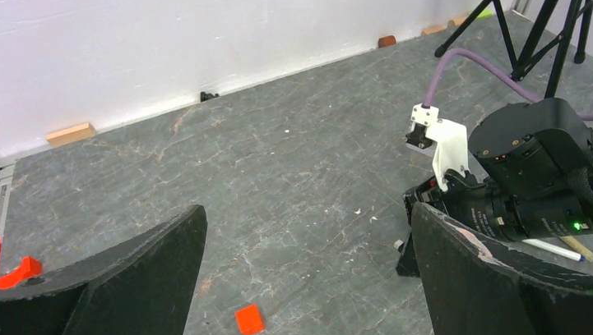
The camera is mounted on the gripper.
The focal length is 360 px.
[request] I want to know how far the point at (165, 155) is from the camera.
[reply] 62.0 cm.
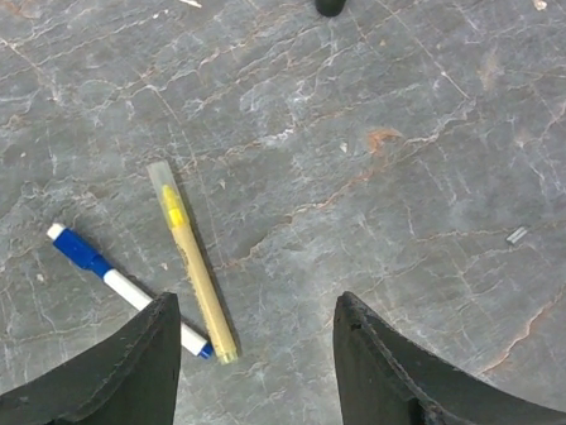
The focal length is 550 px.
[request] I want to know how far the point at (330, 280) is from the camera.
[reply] 30.6 cm.
